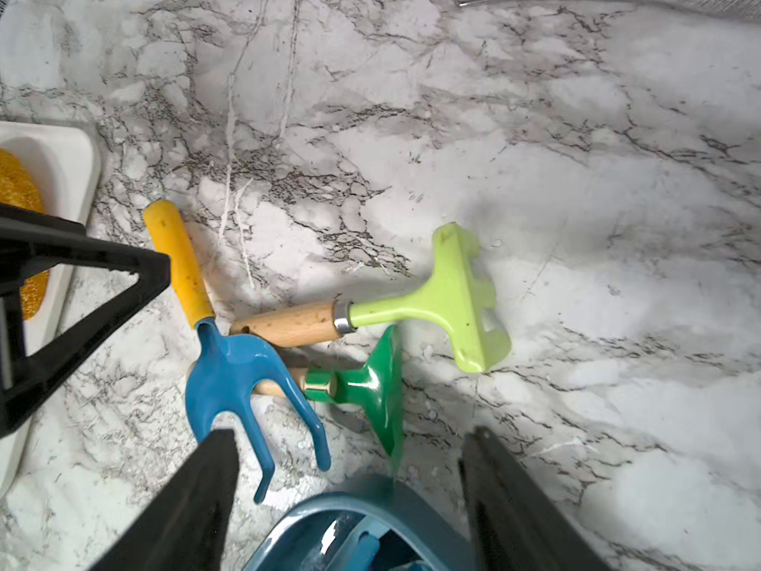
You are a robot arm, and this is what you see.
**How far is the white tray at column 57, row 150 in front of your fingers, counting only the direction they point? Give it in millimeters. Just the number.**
299

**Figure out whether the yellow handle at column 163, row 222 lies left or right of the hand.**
left

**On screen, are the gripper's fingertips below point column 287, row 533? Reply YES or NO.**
NO

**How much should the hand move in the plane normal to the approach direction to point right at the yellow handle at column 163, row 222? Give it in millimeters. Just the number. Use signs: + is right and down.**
-139, 30

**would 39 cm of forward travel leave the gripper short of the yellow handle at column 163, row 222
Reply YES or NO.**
NO

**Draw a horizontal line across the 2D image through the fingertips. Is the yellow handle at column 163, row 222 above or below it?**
above

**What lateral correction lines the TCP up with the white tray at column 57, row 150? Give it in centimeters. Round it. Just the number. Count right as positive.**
-28

